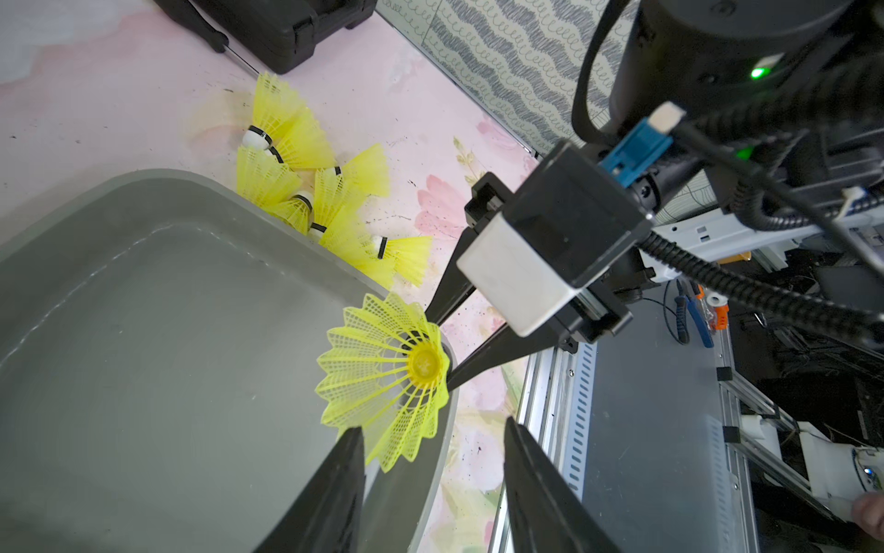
Looking at the gripper, is the shuttlecock @ [382, 386] off to its left or its right?
Left, no doubt.
If we only count the gripper's forward direction, how far is the shuttlecock @ [382, 386] from the fingertips? [mm] A rough figure will do.
Approximately 47 mm.
In gripper-forward terms, how far away is the shallow grey plastic storage box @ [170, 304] from the tips? [mm] A rough figure will do.
172 mm along the approach axis.
which way to nudge the arm for the shallow grey plastic storage box, left or right
Left.
